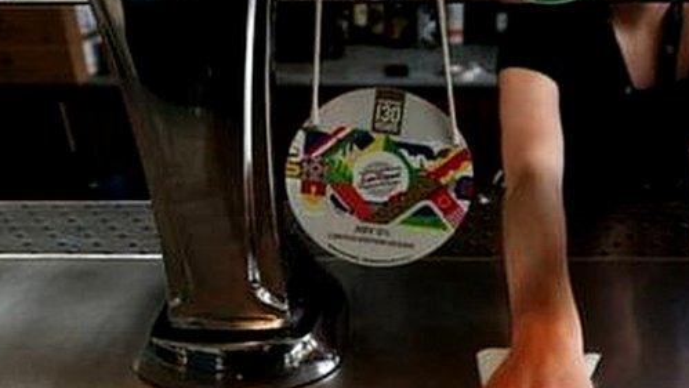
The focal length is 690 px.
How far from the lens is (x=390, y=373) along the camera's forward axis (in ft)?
2.11

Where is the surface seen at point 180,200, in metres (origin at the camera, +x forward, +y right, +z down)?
(0.61, -0.14, 0.01)

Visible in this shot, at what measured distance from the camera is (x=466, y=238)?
838 mm

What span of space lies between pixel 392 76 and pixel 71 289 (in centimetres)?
146

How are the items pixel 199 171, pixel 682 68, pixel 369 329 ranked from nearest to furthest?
pixel 199 171 → pixel 369 329 → pixel 682 68

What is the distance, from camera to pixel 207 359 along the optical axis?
646 mm

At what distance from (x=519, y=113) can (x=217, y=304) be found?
441 millimetres

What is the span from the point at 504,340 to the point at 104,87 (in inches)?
74.7

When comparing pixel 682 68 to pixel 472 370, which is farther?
pixel 682 68

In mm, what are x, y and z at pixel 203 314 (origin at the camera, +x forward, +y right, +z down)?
(660, -132, 113)

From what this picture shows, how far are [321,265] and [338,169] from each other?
0.17 m

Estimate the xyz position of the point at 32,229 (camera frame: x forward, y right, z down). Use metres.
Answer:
(0.89, -0.39, 0.04)

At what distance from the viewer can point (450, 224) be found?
2.07 ft

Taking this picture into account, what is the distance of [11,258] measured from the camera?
0.84 meters

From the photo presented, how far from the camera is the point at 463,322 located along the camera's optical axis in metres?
0.70

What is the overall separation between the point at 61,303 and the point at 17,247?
5.6 inches

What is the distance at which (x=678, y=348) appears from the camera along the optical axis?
0.65 metres

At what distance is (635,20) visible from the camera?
38.8 inches

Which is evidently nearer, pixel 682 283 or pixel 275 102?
pixel 275 102

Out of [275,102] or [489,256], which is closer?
[275,102]

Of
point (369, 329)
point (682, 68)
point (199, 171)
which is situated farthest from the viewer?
point (682, 68)

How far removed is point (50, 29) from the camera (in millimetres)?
2152

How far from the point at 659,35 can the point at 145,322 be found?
0.82 metres
